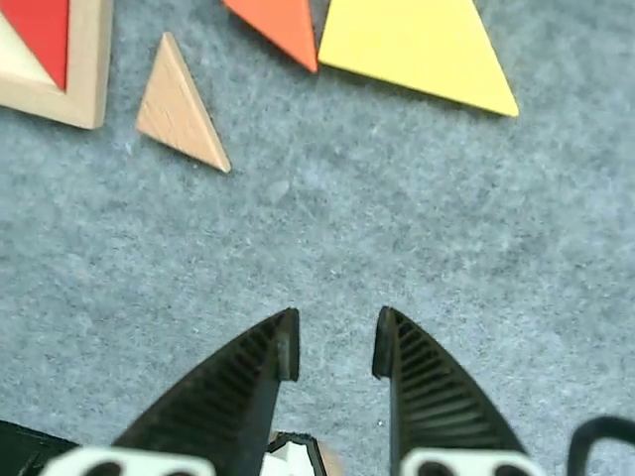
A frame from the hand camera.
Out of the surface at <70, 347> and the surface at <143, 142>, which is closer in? the surface at <143, 142>
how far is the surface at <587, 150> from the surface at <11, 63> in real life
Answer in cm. 19.8 centimeters
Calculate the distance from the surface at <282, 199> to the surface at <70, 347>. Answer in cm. 12.4 centimeters
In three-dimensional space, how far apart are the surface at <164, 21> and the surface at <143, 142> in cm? 4.2 centimeters
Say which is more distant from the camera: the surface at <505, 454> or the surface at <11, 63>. the surface at <11, 63>
